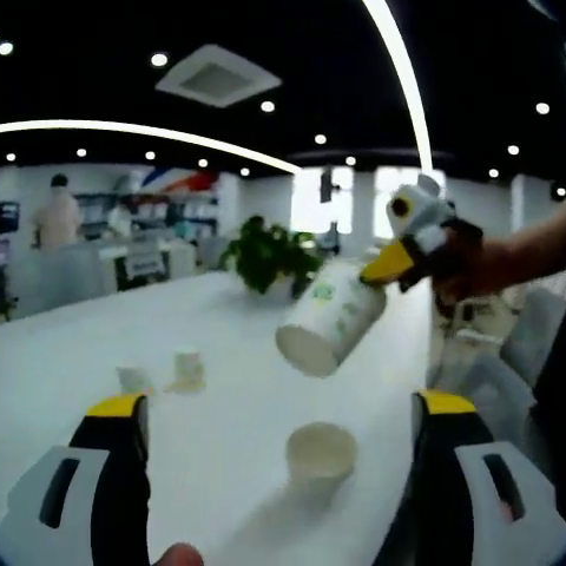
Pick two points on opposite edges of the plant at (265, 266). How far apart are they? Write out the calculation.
True size ~ 23.8 cm
Edge pixels: (251, 288), (289, 233)
Size in pixels = sqrt((289 - 251)**2 + (288 - 233)**2) = 67 px
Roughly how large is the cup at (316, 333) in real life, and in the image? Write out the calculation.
True size ~ 8.4 cm
Edge pixels: (291, 365), (359, 281)
Size in pixels = sqrt((359 - 291)**2 + (365 - 281)**2) = 108 px
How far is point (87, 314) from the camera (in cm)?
73.9
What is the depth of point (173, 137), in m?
3.292
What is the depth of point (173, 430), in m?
0.320
